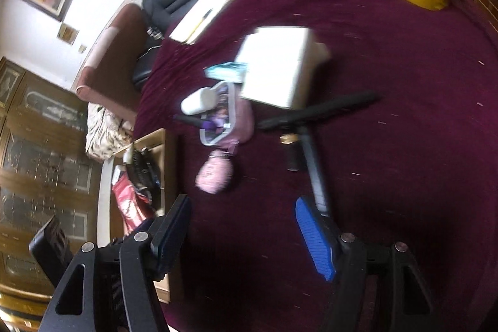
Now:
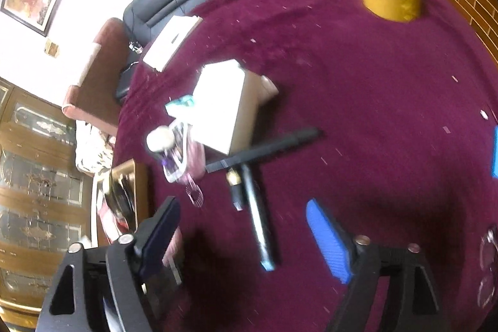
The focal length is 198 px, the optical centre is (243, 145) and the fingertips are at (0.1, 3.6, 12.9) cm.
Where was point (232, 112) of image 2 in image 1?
[292, 67]
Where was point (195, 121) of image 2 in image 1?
[247, 78]
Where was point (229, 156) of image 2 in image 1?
[286, 113]
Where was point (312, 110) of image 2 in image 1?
[365, 77]
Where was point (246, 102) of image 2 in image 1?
[306, 58]
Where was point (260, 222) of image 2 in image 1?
[320, 184]
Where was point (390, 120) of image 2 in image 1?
[436, 91]
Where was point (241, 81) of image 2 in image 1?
[304, 37]
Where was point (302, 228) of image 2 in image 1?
[365, 191]
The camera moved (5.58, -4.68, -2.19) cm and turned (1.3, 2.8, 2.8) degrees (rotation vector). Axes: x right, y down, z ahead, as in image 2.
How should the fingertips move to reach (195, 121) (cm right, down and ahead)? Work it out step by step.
In image 1: (247, 78)
Lens distortion: small
With the camera's turn undone = (247, 78) rotated by (-1.3, -2.8, -2.8) degrees = (234, 83)
Parallax in x = 234 - 195 = 39 px
Pixels from centre = 234 - 243 = -9 px
Depth = (focal length * move right - pixels from centre * move ahead) / parallax = (198 * 5.58 - (-9) * (-2.19)) / 39 = (1104.84 - 19.71) / 39 = 1085.13 / 39 = 27.8 cm
Right of the camera: about -6.8 cm
Down from the camera: about -3.6 cm
From the fingertips = (right, down, depth) - fingertips = (-6.8, -3.6, 27.8) - (0.1, 3.6, 12.9) = (-6.9, -7.2, 14.9) cm
Between the fingers? no
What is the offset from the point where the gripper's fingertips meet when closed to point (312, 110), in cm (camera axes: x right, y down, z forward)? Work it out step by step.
In image 1: (365, 77)
Lens distortion: too large to triangulate
Depth by eye: about 24.0 cm
Right of the camera: about 8.8 cm
Down from the camera: about -4.5 cm
From the fingertips = (right, down, depth) - fingertips = (8.8, -4.5, 24.0) - (0.1, 3.6, 12.9) = (8.7, -8.1, 11.1) cm
Between the fingers? no
